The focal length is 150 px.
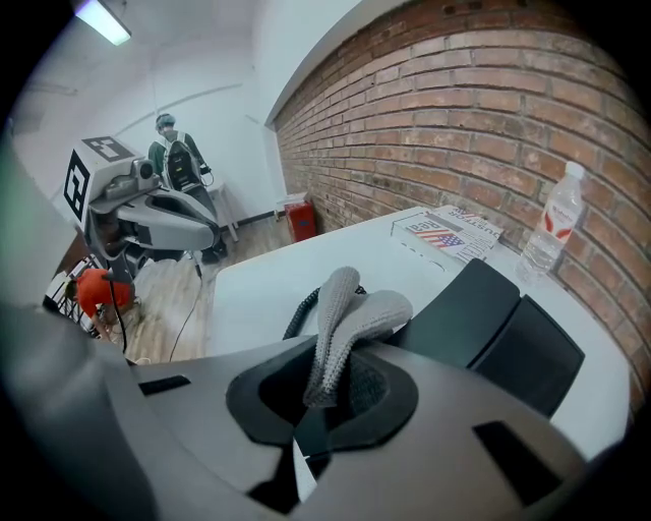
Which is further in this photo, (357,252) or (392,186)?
(392,186)

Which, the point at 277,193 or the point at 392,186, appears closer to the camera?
the point at 392,186

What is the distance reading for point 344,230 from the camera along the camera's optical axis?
0.352m

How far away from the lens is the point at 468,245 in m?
0.210

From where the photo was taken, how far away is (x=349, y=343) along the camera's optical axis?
7.8 cm

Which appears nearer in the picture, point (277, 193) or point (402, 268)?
point (402, 268)

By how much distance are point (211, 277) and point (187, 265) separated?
71.3 centimetres

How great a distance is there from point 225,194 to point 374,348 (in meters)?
2.707

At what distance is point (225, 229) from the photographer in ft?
7.558

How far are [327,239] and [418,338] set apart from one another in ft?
0.859

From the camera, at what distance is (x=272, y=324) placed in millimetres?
181

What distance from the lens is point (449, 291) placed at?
91mm

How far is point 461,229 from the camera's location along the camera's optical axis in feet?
0.836

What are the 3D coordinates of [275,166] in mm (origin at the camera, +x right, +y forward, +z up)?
(-806, 2135, 1463)

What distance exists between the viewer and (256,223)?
2.465 meters

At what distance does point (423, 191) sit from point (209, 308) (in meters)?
1.677

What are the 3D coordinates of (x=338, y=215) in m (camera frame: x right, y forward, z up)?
(0.080, 1.033, 0.305)

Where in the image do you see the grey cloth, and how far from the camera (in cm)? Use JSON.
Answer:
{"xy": [350, 313], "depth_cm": 9.8}
